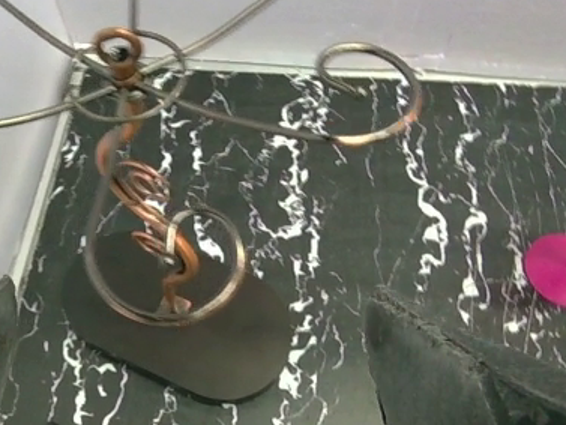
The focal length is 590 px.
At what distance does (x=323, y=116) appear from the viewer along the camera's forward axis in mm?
667

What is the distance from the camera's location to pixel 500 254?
0.592 m

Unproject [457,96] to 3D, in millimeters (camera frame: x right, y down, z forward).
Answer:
(190, -128, 689)

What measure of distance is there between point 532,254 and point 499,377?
1.773 ft

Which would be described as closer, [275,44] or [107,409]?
[107,409]

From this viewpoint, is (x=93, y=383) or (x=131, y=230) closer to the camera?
(x=93, y=383)

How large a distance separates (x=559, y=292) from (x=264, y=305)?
0.879ft

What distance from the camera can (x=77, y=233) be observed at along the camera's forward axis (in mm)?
576

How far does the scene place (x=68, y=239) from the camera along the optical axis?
0.572 metres

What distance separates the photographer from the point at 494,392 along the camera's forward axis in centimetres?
8.8

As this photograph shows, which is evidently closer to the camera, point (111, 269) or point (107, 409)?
point (107, 409)

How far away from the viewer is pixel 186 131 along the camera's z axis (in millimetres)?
647

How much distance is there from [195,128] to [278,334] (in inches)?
9.96

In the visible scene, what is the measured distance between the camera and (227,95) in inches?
26.60

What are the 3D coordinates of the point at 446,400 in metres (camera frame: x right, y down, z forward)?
(0.027, 0.032, 0.104)

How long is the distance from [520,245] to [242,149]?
28.9 centimetres

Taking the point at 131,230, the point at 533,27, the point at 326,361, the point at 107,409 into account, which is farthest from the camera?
the point at 533,27

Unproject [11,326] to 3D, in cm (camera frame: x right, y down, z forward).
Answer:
(-6.7, 2.8, 13.7)

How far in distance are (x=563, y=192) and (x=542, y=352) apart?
17.3 cm

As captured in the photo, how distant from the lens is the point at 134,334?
51.6cm

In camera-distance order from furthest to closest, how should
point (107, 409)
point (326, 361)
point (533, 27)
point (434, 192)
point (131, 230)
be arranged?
point (533, 27), point (434, 192), point (131, 230), point (326, 361), point (107, 409)

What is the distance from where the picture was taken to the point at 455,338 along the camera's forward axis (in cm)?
10.8

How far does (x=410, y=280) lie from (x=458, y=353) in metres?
0.482
